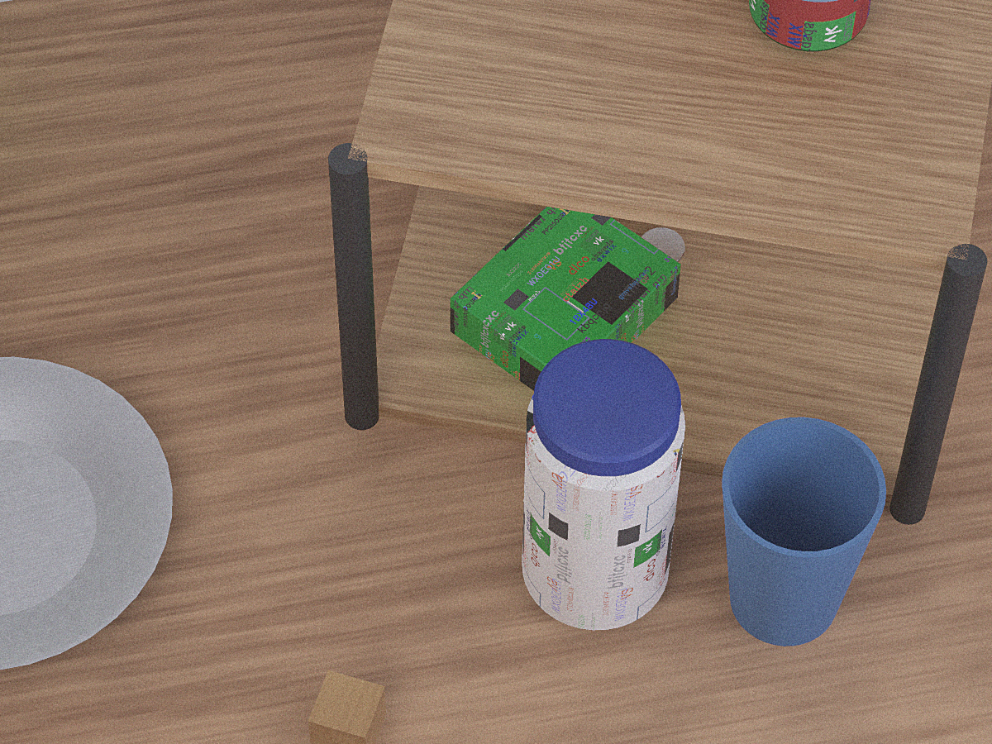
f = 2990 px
The distance from the camera to the point at (152, 540) comes out to 1.4 m.
The camera is separated from the jar at pixel (601, 483) by 1.3 m.
The real-world distance between the cube at pixel (347, 711) and the cup at pixel (801, 510) is approximately 0.2 m.
By my estimate, the box at pixel (562, 291) is 1.4 m from the camera.
The depth at the cube at pixel (347, 711) is 1.3 m.
